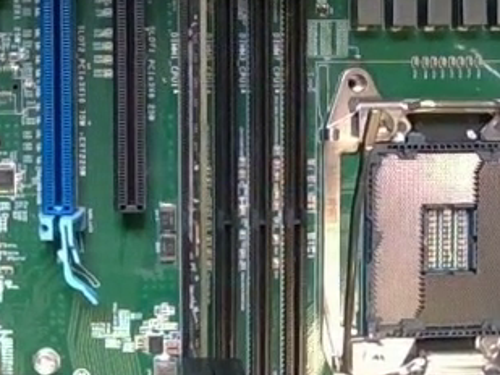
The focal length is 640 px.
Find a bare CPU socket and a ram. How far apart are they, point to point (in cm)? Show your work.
Bare CPU socket: at (452, 228), depth ≈ 19.2 cm
Ram: at (198, 149), depth ≈ 18.8 cm
Difference in the image plane ≈ 8.1 cm
Depth difference = 19.2 - 18.8 = 0.4 cm
Distance = √(difference in the image plane² + depth difference²) = √(8.1² + 0.4²) = 8.1 cm
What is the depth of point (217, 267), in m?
0.19
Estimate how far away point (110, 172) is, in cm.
19.0
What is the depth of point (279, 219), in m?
0.19
